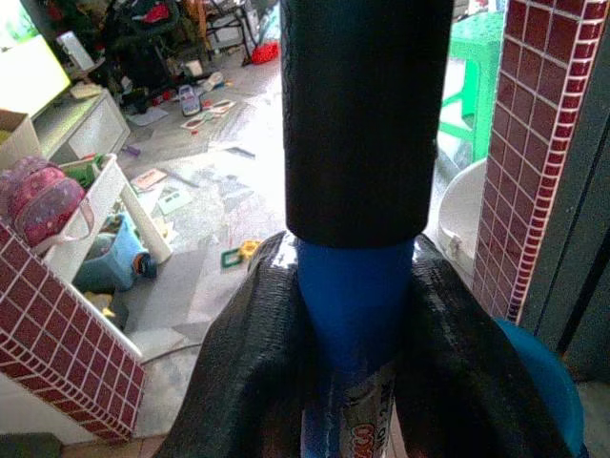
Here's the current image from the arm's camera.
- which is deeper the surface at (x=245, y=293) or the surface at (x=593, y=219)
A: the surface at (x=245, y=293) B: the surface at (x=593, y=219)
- B
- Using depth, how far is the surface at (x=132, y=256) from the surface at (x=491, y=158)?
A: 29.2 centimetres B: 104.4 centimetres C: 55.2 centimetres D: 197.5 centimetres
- B
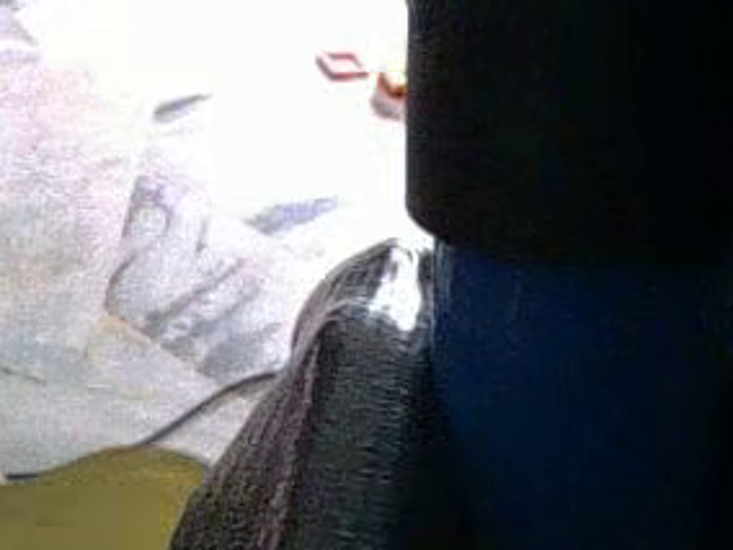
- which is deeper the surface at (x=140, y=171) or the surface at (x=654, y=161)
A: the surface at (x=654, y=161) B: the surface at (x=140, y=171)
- B
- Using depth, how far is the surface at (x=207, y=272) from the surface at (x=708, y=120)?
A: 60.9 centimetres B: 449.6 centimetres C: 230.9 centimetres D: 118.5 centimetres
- D
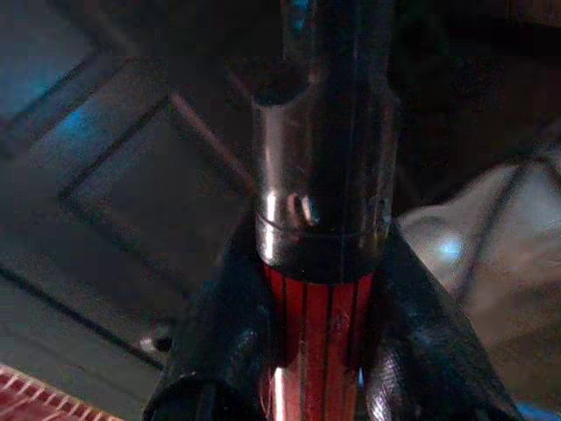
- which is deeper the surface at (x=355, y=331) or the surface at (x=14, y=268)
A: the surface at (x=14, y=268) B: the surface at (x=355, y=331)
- A
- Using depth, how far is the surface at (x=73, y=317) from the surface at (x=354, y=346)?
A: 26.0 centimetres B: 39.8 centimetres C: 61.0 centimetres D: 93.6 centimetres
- C
